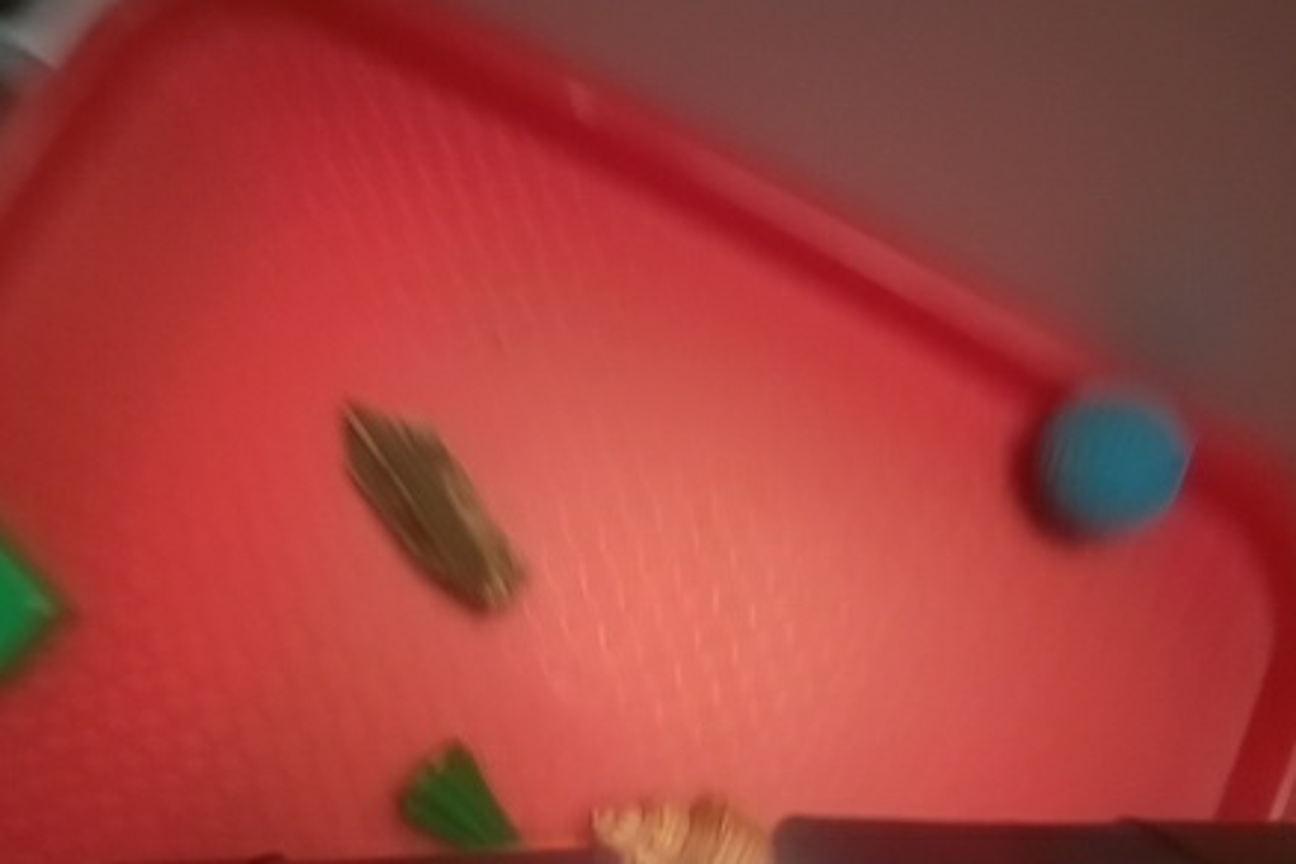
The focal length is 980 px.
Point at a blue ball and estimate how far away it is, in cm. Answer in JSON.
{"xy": [1114, 451], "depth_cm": 27.7}
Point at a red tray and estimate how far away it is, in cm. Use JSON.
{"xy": [291, 193], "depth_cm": 27.7}
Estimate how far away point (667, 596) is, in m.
0.275
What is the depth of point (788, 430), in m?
0.287
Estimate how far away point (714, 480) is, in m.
0.282
